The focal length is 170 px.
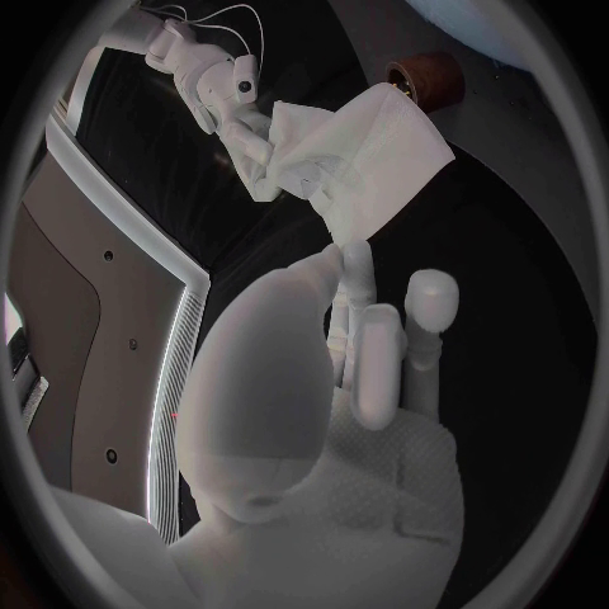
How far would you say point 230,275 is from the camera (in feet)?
4.136

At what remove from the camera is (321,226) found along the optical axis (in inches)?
32.39

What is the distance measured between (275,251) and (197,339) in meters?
0.910

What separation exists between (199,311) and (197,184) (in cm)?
83.7

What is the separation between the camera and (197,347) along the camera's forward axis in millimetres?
1199

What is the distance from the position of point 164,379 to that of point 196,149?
128.5cm

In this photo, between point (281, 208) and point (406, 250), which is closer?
point (406, 250)

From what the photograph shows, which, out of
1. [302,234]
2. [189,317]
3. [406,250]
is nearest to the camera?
[406,250]

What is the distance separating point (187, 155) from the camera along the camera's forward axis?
80.5 centimetres

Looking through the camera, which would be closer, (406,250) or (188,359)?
(406,250)

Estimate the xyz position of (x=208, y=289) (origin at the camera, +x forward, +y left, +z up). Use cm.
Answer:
(147.0, 91.3, 11.3)

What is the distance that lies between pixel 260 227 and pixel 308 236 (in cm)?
55.0

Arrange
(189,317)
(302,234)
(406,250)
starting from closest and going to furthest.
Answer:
(406,250)
(302,234)
(189,317)

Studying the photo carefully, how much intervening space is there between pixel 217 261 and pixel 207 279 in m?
0.170

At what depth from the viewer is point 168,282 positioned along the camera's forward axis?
115.1cm

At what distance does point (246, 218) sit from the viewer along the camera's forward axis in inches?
48.89

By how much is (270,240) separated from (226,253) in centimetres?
59.7

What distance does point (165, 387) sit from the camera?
939 mm

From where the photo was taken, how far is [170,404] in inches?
36.49

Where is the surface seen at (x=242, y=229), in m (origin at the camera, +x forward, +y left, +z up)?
(1.296, 0.510, 0.496)

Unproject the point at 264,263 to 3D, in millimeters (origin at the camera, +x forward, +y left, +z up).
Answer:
(1016, 250, 203)

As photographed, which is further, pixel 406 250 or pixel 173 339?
pixel 173 339

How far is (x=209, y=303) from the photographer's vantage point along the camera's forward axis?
1332mm
